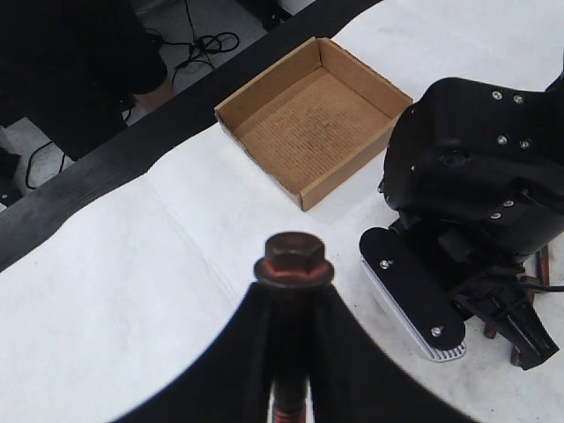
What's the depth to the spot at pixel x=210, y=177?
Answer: 485mm.
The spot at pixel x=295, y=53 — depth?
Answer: 503mm.
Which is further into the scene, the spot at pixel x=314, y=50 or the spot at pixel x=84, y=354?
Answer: The spot at pixel x=314, y=50.
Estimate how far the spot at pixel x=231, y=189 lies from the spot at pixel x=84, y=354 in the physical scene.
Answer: 212mm.
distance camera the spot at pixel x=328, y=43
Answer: 507mm.
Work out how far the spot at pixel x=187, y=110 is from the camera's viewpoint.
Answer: 544mm.
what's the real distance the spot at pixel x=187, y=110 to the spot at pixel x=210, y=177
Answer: 111mm.
